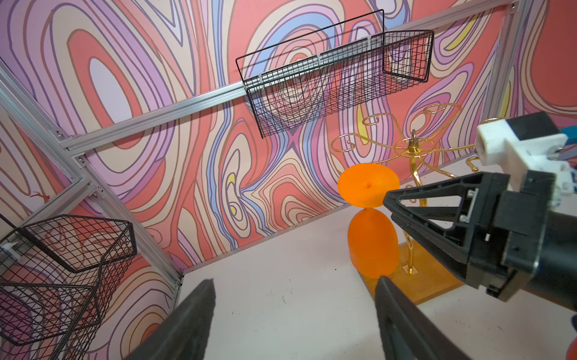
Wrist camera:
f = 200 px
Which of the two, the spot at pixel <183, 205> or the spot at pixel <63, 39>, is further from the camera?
The spot at pixel <183, 205>.
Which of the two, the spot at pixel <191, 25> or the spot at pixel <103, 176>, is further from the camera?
The spot at pixel <103, 176>.
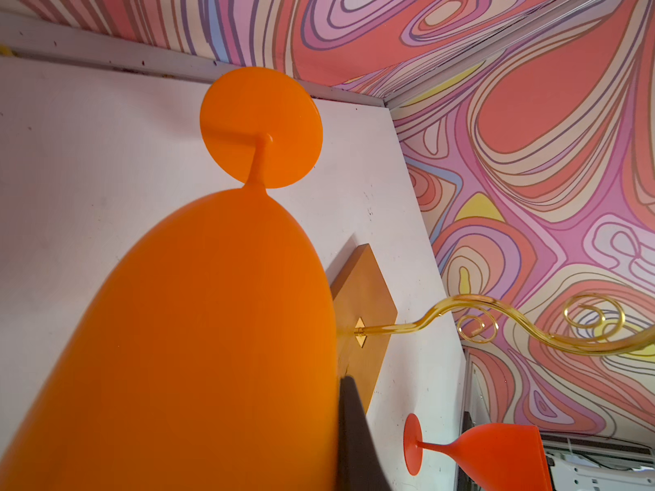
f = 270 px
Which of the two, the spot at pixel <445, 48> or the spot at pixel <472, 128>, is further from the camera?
The spot at pixel <472, 128>.
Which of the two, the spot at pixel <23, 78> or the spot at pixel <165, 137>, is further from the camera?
The spot at pixel <165, 137>.
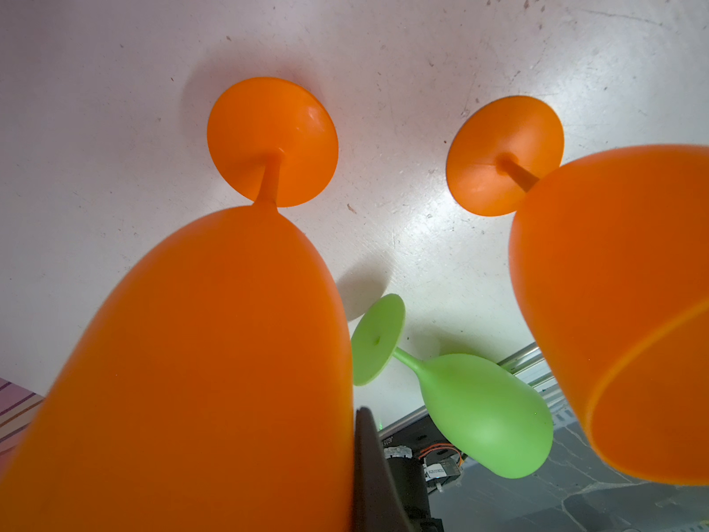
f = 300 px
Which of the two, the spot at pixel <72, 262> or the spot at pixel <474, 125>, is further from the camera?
The spot at pixel <72, 262>.
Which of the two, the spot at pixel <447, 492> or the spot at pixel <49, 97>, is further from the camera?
The spot at pixel <447, 492>.
